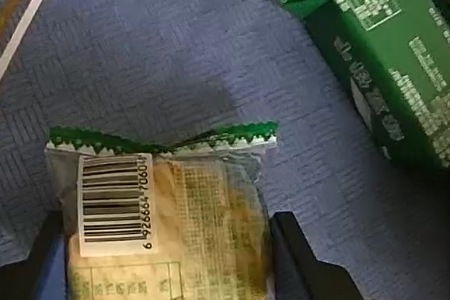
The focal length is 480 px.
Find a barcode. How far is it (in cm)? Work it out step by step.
Pixel: (114, 186)
Edges: (113, 155), (117, 254)
Apparent size = sqrt((117 - 113)**2 + (254 - 155)**2) = 99 px
Real size ~ 2.2 cm
Distance = focal length * real size / apparent size = 480 * 2.2 / 99 = 10.7 cm
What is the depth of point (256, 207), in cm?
10.8
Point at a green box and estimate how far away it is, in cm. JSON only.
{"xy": [408, 75], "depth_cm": 13.5}
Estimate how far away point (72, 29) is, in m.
0.145
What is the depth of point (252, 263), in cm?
10.3
